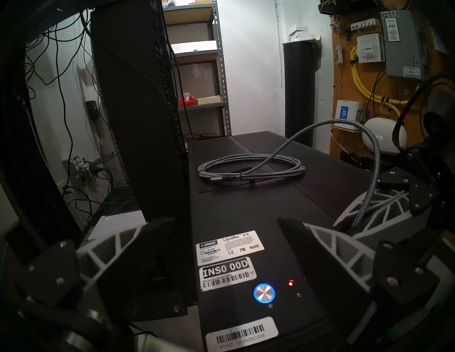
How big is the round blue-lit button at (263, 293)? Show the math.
Physical span ≈ 1.8 cm
Edge pixels: (253, 293), (275, 293)
Apparent span = 275 − 253 = 22 px
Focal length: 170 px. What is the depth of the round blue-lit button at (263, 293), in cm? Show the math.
Distance = focal length × physical span / apparent span = 170 × 1.8 / 22 = 13.9 cm
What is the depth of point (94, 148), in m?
1.391
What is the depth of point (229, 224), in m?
0.217
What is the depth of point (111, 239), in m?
0.073
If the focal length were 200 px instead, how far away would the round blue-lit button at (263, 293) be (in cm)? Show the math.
Distance = focal length × physical span / apparent span = 200 × 1.8 / 22 = 16.4 cm
